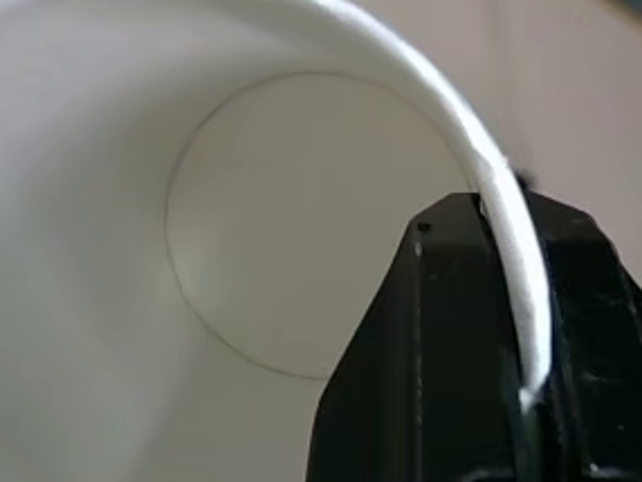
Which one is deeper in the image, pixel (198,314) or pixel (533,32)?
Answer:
Pixel (533,32) is farther.
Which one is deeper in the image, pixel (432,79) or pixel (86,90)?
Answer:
Pixel (86,90) is farther.
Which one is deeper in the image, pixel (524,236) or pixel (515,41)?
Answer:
Pixel (515,41) is farther.
